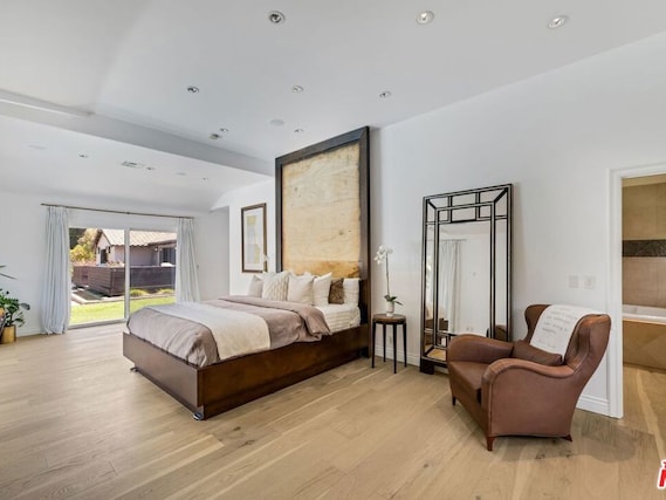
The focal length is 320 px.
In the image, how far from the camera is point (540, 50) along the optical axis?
2.59 meters

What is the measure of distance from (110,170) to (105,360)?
9.52 feet

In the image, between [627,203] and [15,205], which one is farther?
[15,205]

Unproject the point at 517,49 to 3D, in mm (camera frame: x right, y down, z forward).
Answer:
(1527, -1649, 2582)

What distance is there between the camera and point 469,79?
301 centimetres

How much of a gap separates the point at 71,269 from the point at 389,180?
19.9 ft

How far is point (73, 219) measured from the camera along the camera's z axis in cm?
607

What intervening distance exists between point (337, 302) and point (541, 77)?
10.6 feet

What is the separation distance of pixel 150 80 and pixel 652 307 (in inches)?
261

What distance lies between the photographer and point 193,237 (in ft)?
24.6

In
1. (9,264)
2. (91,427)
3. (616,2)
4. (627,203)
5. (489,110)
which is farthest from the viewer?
(9,264)

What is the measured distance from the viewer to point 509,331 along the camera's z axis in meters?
3.00

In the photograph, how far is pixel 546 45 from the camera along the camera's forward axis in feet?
8.25

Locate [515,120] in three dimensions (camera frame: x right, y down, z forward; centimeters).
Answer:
(179, -127, 307)

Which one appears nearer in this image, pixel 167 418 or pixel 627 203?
pixel 167 418

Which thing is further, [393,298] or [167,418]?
[393,298]

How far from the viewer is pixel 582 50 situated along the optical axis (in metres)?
2.58

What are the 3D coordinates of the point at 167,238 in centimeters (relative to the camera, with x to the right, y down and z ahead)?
(-381, -27, 741)

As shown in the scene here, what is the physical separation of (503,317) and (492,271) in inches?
18.2

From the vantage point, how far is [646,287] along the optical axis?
4.34 metres

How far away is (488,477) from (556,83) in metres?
3.22

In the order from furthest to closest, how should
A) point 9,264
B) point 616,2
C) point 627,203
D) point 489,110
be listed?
point 9,264 → point 627,203 → point 489,110 → point 616,2

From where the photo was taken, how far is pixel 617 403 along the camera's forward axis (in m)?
2.51
